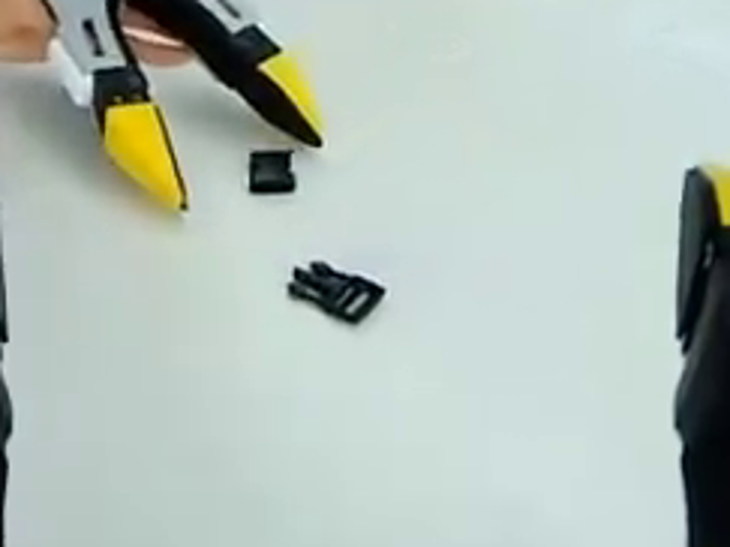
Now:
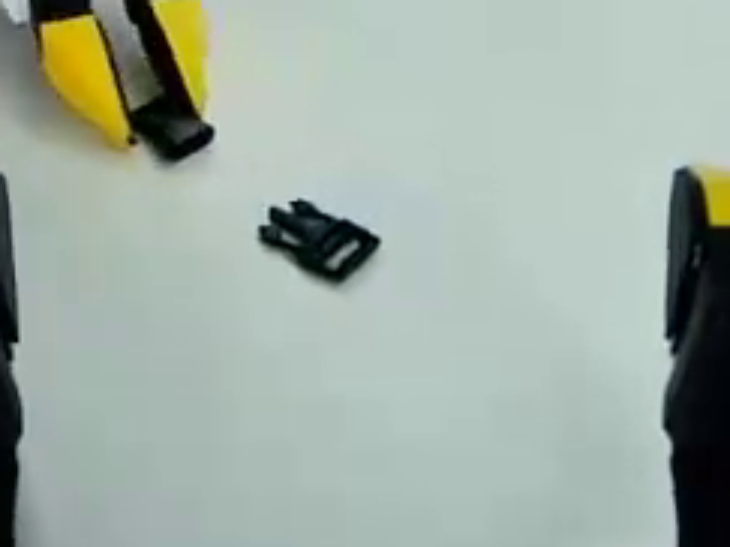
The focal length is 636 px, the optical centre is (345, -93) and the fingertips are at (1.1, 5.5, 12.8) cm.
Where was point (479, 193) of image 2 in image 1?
[467, 251]
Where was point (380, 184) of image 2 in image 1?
[384, 245]
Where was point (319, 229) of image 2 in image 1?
[336, 285]
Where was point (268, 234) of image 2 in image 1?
[295, 289]
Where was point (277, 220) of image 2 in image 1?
[301, 278]
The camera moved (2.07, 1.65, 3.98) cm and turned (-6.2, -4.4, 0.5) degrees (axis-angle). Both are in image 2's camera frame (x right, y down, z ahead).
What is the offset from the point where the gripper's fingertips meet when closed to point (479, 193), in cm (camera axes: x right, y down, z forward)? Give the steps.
Match in image 1: (467, 251)
Lens distortion: too large to triangulate
Estimated depth ≈ 18.0 cm
Right of the camera ≈ 4.2 cm
Down from the camera ≈ 8.9 cm
Offset = (right, down, depth) − fingertips = (4.2, 8.9, 18.0) − (1.1, 5.5, 12.8) = (3.1, 3.4, 5.2) cm
Is that point where the fingertips would close? no
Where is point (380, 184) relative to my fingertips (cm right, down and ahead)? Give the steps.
Match in image 1: (384, 245)
Lens distortion: large, but it mostly cancels out here
Corrected for the turn = (384, 245) rotated by (6.2, 4.4, -0.5) degrees = (433, 163)
Parallax in x = 433 − 380 = 53 px
Pixels from centre = 433 − 345 = 88 px
Depth = (focal length × move right − pixels from centre × move ahead) ÷ parallax = (636 × 2.07 − 88 × 3.98) ÷ 53 = (1316.52 − 350.24) ÷ 53 = 966.28 ÷ 53 = 18.2 cm
Right of the camera ≈ 1.1 cm
Down from the camera ≈ 8.6 cm
Offset = (right, down, depth) − fingertips = (1.1, 8.6, 18.2) − (1.1, 5.5, 12.8) = (0.0, 3.1, 5.4) cm
Is that point where the fingertips would close? no
